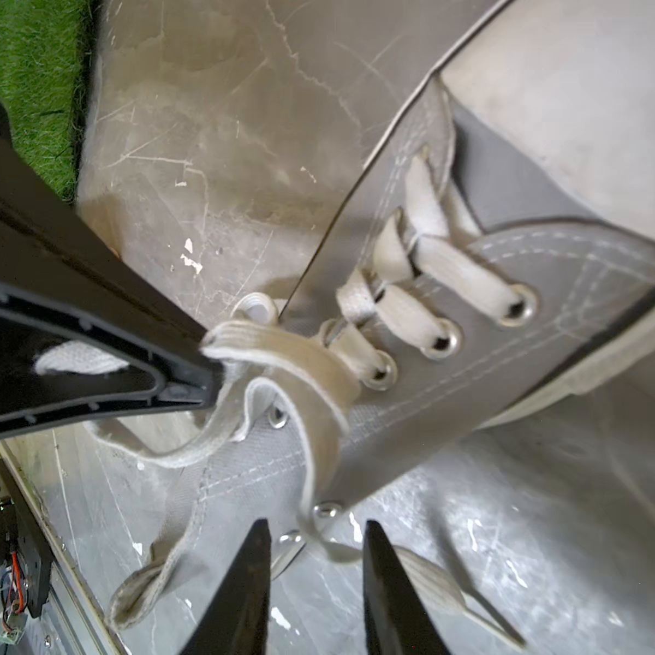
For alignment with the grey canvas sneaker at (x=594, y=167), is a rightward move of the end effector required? Yes.
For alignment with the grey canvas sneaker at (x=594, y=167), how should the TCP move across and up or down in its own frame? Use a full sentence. The sideways and vertical offset from the gripper's axis to the grey canvas sneaker at (x=594, y=167) is 55 millimetres to the right and 82 millimetres up.
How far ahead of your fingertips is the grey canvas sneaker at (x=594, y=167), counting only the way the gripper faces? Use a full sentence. Along the gripper's pointing direction, the grey canvas sneaker at (x=594, y=167) lies ahead of the fingertips by 15 millimetres.
